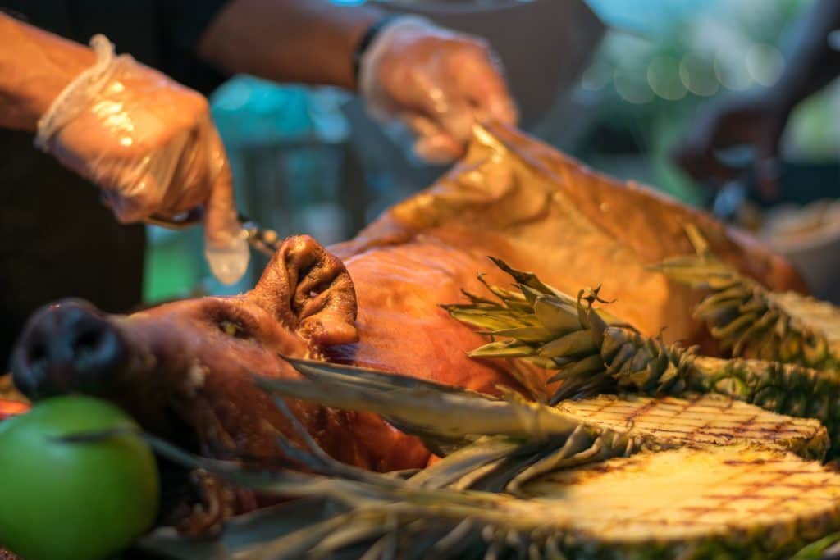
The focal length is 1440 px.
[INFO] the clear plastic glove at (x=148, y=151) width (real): 97 mm
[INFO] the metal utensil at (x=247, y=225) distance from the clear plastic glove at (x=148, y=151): 122 mm
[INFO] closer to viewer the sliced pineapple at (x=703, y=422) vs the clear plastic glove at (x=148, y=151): the sliced pineapple
